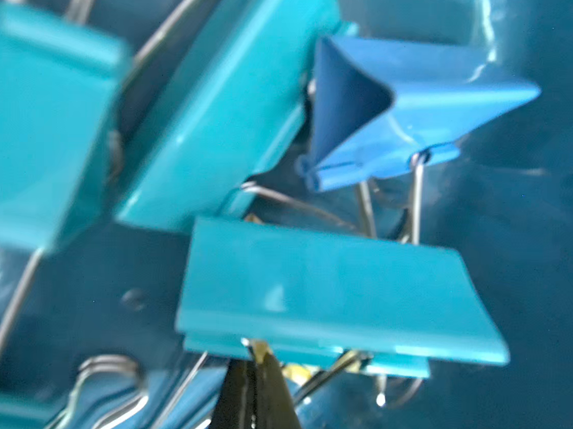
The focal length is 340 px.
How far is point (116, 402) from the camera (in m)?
0.090
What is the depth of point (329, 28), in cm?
6.6
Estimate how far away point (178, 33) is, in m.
0.062
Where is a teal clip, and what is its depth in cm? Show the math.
Position in the image: (222, 124)
Edge pixels: (187, 54), (300, 126)
Size in pixels = sqrt((300 - 187)^2 + (126 - 54)^2) = 134 px
Physical size: about 2.7 cm
Depth = focal length * physical size / size in pixels = 340 * 2.7 / 134 = 6.9 cm
